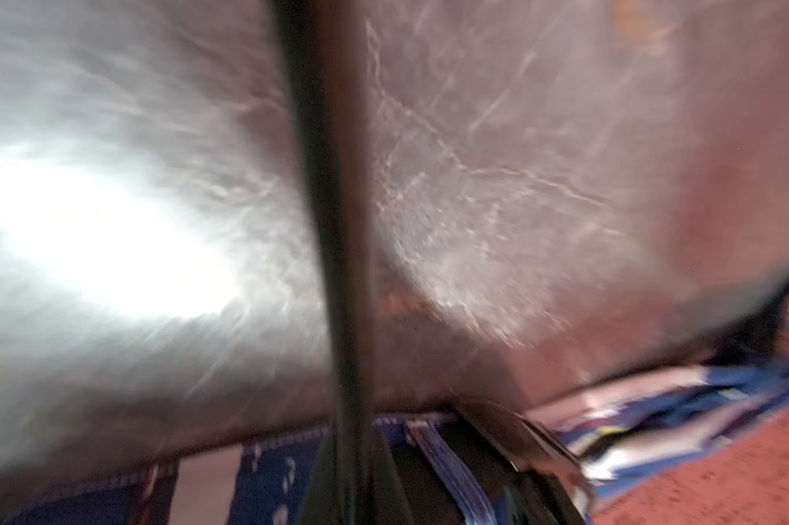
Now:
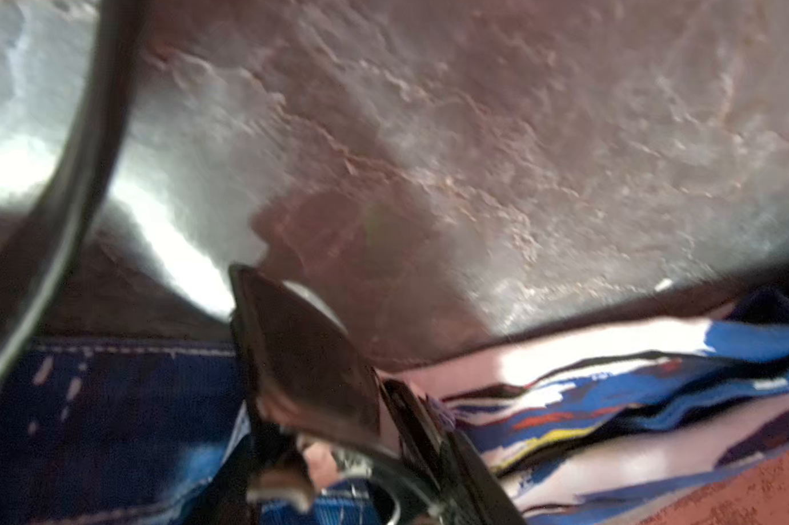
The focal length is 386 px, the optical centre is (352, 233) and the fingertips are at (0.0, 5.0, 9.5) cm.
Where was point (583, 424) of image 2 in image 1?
[626, 425]
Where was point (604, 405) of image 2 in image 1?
[640, 413]
